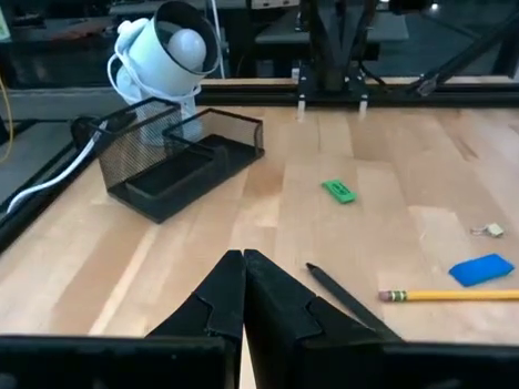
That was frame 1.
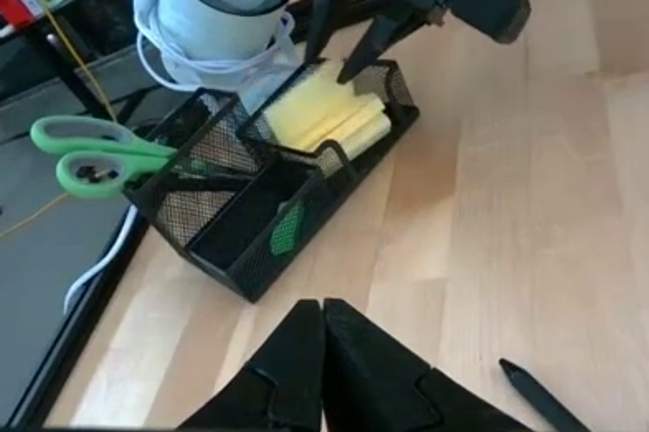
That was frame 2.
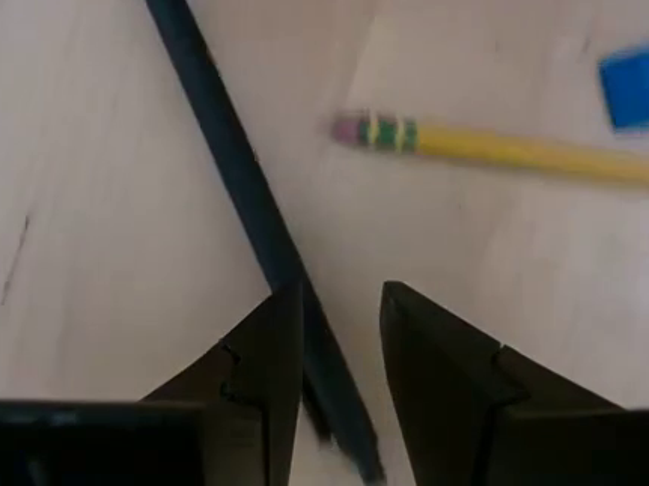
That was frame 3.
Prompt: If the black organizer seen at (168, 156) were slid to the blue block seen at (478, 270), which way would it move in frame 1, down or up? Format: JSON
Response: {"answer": "down"}

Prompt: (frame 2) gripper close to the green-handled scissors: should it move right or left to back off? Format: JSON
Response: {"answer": "right"}

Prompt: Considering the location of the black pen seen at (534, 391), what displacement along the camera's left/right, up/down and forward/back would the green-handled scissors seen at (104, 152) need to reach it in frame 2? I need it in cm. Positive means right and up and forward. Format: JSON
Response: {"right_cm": 23.5, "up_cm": -12.8, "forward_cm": -12.4}

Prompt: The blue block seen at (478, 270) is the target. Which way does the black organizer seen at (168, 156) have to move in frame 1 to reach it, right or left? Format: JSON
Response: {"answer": "right"}

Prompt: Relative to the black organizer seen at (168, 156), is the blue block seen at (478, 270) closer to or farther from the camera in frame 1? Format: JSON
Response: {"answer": "closer"}

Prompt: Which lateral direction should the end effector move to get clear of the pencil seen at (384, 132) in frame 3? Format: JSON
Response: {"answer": "left"}

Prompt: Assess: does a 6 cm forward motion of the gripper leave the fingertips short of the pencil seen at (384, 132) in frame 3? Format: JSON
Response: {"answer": false}

